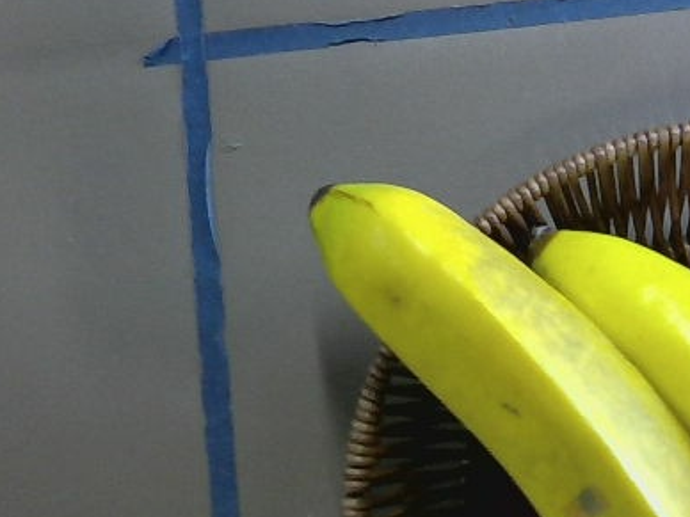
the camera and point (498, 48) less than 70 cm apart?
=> Yes
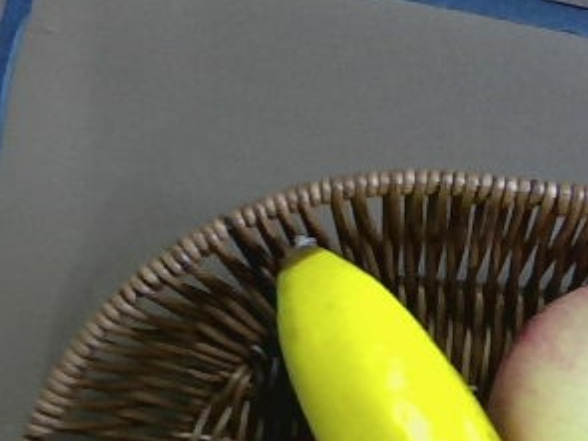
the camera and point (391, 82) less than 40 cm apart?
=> Yes
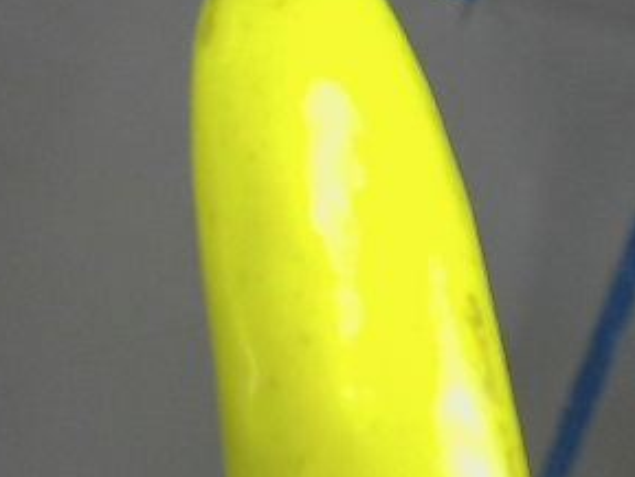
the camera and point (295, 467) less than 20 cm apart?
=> Yes
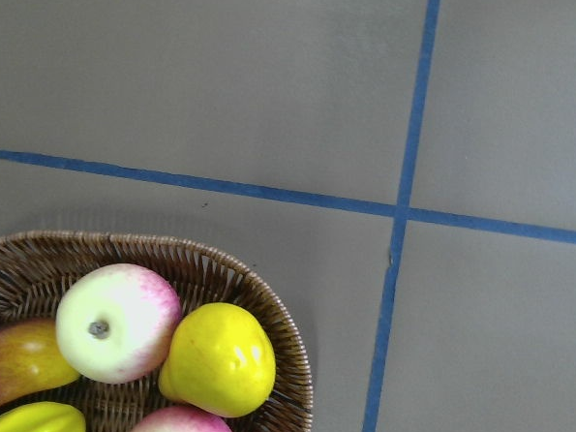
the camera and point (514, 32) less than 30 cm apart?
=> No
